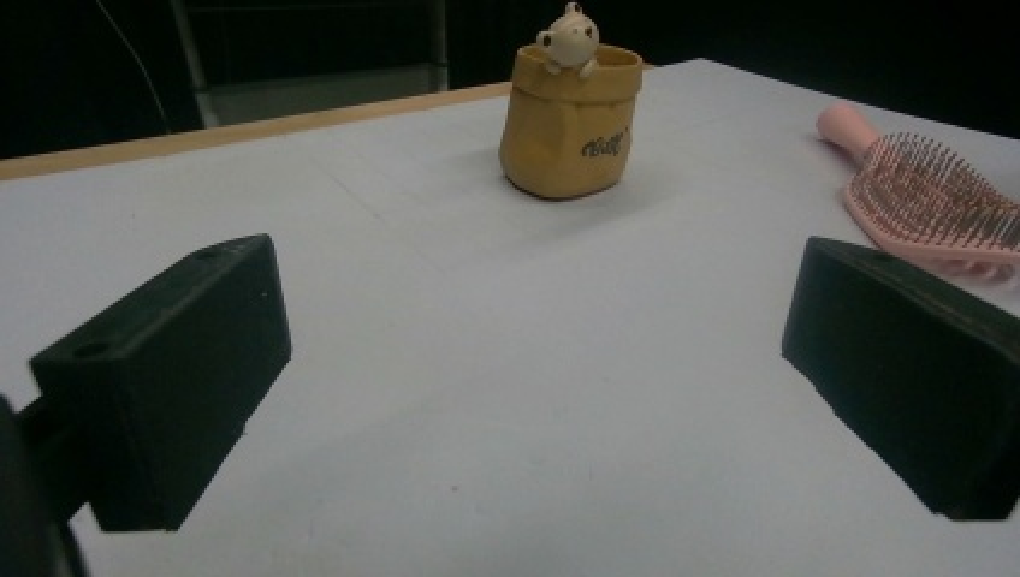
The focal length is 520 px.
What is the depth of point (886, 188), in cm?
32.1
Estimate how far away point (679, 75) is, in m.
0.596
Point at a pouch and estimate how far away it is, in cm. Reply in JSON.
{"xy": [571, 123], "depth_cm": 29.4}
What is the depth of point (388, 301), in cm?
23.3
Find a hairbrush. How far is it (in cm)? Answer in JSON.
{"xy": [929, 198], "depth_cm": 30.8}
